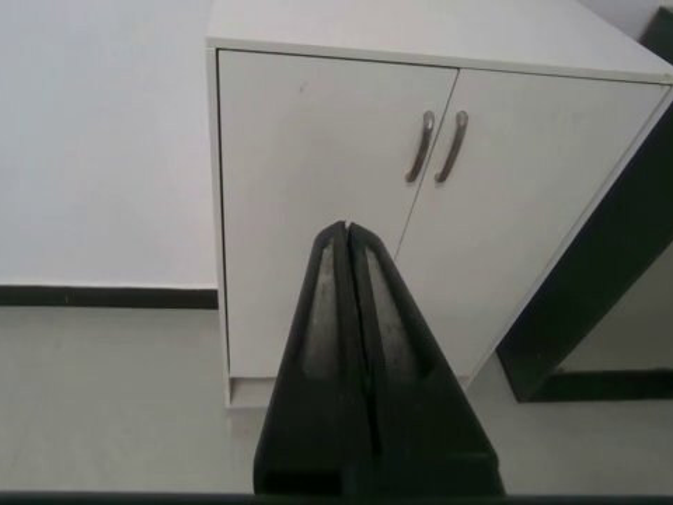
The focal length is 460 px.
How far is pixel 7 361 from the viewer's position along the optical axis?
107.5 cm

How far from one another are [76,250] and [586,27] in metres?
1.11

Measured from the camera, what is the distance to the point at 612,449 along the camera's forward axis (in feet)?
3.91

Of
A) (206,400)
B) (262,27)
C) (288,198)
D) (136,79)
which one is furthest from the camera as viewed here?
(206,400)

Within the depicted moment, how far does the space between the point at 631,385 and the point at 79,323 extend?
147.7cm

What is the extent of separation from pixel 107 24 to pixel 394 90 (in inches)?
20.86

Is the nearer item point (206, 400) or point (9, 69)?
point (9, 69)

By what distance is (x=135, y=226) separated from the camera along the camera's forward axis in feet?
3.43

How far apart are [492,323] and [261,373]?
483 mm

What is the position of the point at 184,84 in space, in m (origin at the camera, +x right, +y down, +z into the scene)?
(-0.279, -0.307, 0.827)

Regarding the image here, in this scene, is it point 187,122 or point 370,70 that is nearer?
point 370,70

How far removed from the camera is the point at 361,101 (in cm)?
54.4

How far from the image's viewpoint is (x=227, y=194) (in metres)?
0.60

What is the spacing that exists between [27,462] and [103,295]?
0.42m

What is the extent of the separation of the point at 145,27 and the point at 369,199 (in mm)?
486

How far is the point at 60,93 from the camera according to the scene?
812 millimetres

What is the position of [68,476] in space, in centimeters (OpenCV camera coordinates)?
(-57.0, 47.5, 93.0)

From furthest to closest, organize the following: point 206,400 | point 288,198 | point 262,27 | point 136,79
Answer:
point 206,400 → point 136,79 → point 288,198 → point 262,27

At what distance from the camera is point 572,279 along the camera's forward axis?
104.5 cm

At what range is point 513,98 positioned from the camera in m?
0.58

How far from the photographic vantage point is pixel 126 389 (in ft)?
3.54

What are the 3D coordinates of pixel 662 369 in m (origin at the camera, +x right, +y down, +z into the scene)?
(0.836, 0.301, 1.219)

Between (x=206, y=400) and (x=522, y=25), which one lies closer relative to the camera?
(x=522, y=25)
